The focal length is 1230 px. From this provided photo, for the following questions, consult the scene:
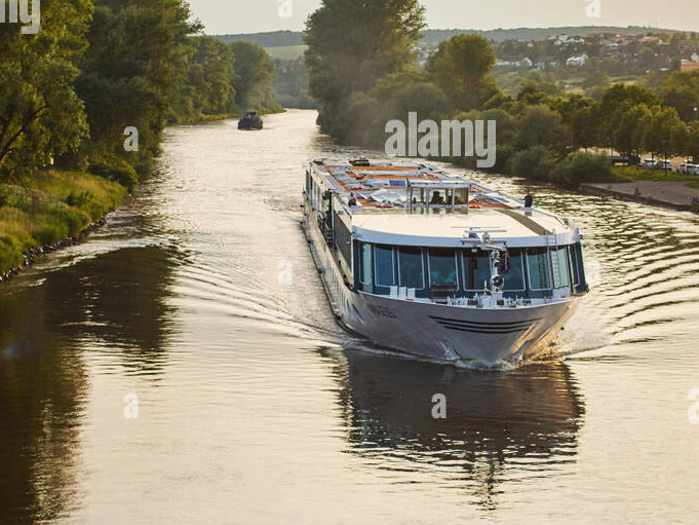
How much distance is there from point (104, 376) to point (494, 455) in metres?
12.5

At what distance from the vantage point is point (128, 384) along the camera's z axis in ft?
112

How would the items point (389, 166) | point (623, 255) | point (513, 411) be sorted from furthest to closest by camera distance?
point (389, 166), point (623, 255), point (513, 411)

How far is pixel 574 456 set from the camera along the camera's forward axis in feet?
91.2

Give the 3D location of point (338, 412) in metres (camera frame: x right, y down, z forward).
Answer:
(-0.26, 3.74, 31.20)

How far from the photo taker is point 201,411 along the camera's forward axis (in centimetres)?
3130

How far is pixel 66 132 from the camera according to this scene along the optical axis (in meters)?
53.1

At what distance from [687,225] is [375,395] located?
139 ft

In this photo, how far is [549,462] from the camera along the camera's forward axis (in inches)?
1077

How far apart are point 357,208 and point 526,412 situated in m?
14.4

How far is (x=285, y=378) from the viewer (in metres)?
34.6

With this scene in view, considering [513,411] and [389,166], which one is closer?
[513,411]

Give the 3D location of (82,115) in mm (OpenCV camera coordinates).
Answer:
(-11756, -6506, 55101)

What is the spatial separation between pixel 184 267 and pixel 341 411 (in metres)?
23.3

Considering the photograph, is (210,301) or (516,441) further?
(210,301)

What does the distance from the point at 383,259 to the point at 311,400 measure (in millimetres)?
5452

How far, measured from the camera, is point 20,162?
54.4 m

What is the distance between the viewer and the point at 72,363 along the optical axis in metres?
36.6

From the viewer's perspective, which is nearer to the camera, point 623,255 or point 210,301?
point 210,301

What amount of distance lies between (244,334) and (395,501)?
1663 centimetres

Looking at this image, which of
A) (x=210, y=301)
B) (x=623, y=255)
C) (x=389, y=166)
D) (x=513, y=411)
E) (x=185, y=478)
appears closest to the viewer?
(x=185, y=478)

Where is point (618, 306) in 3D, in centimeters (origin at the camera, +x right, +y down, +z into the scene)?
(979, 162, 4445)

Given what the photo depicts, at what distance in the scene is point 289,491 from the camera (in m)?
25.4
